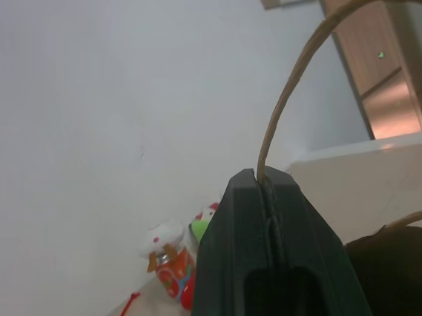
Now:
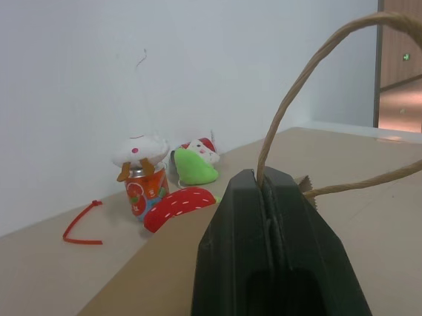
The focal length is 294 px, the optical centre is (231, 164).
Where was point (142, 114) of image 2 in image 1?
[154, 201]
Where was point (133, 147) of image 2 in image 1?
[154, 237]
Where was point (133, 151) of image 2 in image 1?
[154, 240]
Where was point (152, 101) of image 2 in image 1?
[159, 186]
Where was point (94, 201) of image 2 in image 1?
[132, 294]
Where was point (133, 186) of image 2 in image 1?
[163, 272]
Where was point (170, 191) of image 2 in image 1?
hidden
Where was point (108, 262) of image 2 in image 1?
out of view
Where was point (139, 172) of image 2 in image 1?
[164, 258]
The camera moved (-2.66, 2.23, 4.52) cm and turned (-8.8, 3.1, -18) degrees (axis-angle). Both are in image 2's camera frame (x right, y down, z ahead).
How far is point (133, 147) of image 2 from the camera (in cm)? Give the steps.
Same point in image 1: (154, 237)
Lens distortion: small
Without the rotation = (154, 237) rotated by (8.8, -3.1, 18) degrees = (127, 163)
Shift in y = 163 - 147 = 16 px
Pixels from centre = 163 - 164 = -1 px
Depth = (focal length * move down - pixels from centre * move ahead) / shift = (294 * 2.23 - (-1) * 4.52) / 16 = (655.62 - (-4.52)) / 16 = 660.14 / 16 = 41.3 cm
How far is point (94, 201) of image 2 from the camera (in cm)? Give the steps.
Same point in image 1: (132, 294)
Lens distortion: small
Without the rotation = (132, 294) rotated by (8.8, -3.1, 18) degrees = (91, 208)
Shift in y = 208 - 201 = 7 px, too small to triangulate
Estimated depth: about 51.2 cm
